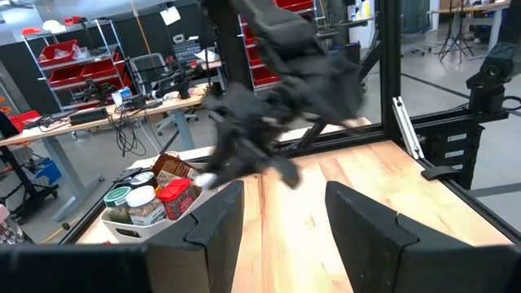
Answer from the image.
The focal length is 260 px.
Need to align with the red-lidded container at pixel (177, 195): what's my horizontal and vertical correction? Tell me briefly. Approximately 16 centimeters left and 18 centimeters down.
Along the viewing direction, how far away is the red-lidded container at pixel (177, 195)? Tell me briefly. 47 centimeters.
